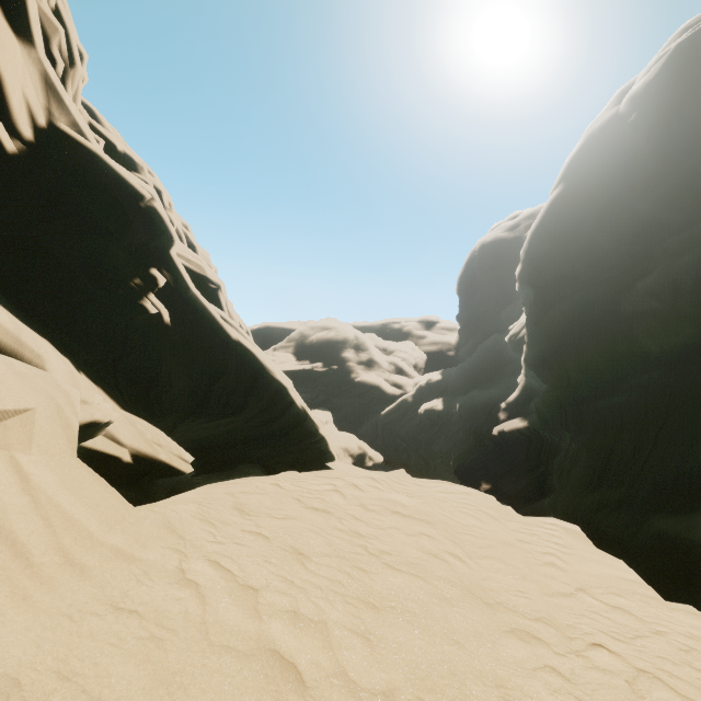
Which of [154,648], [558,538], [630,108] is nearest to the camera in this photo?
[154,648]

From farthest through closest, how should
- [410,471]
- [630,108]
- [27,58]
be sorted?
[410,471], [630,108], [27,58]

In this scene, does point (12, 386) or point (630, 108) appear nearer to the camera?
point (12, 386)

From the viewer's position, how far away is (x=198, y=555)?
3.85 metres

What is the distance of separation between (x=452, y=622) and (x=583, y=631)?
1.95m

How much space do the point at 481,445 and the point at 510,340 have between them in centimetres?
1506

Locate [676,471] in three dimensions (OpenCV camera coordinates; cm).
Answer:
(1540, 572, 1656)

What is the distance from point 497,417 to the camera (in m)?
40.9

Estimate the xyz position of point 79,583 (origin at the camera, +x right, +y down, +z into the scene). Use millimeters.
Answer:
(-2396, 2057, 3098)

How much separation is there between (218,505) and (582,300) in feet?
93.8

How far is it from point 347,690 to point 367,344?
7312 centimetres

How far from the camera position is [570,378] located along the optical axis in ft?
87.3

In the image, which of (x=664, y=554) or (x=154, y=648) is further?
(x=664, y=554)

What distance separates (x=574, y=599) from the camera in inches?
205

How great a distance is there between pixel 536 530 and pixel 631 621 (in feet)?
7.85

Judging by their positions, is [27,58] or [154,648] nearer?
[154,648]

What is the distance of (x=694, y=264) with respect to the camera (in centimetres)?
1717

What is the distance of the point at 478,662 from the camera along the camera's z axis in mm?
3451

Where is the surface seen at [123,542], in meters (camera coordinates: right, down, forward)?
(-2.39, 2.02, 3.69)

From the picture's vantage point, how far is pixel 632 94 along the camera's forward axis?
22.4 m

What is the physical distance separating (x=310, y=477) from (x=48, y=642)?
220 inches

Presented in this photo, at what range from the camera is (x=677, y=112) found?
61.1 feet

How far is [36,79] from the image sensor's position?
8.32 meters
